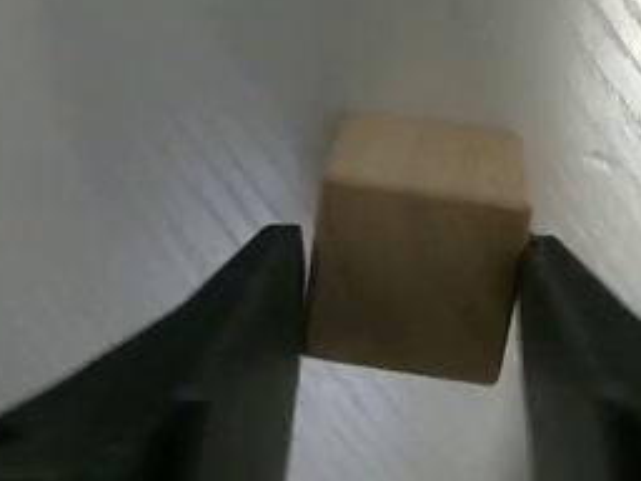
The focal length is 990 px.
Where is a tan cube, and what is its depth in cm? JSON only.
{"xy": [421, 226], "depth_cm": 13.6}
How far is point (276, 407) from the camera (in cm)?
11.8
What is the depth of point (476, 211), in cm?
13.5
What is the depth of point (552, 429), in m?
0.10
